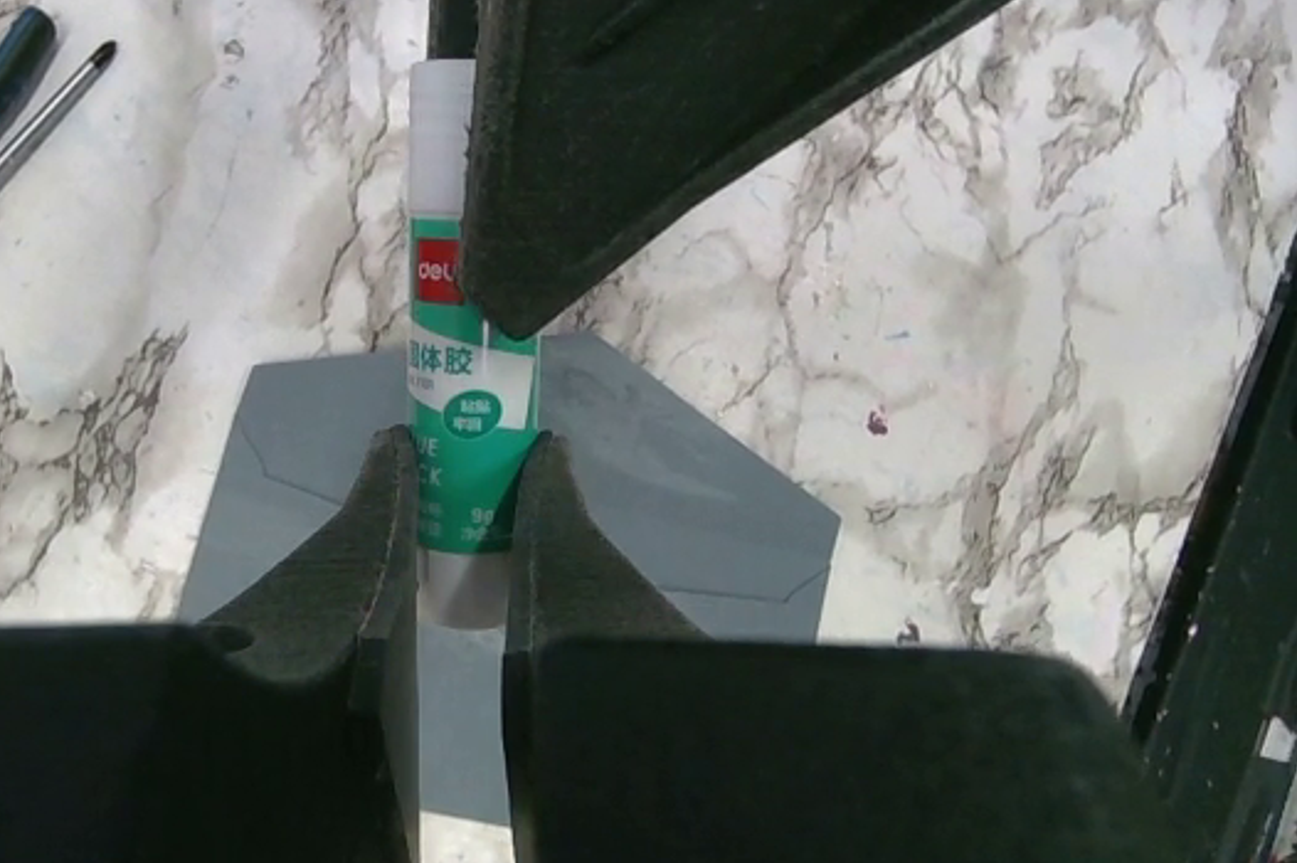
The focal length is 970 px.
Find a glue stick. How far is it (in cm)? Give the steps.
Pixel: (472, 373)
Opposite edges: (410, 343), (536, 343)
Apparent size = 536 - 410 = 126 px
Physical size ≈ 1.8 cm
Distance from the camera = focal length * physical size / apparent size = 970 * 1.8 / 126 = 13.9 cm
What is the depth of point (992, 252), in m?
0.39
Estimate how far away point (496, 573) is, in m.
0.14
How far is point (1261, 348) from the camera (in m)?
0.41
